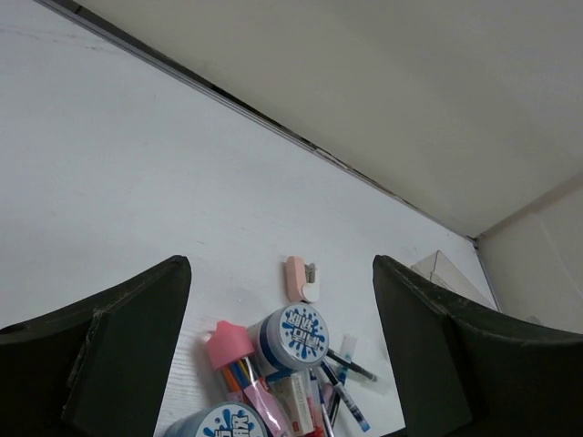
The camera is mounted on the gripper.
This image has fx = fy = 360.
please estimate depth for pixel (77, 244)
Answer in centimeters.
33.1

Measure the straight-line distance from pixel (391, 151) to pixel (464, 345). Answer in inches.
27.3

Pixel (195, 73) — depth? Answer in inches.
22.8

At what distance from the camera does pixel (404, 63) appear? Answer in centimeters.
57.9

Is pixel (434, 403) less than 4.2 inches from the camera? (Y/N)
Y

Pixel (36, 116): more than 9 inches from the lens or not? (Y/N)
Y

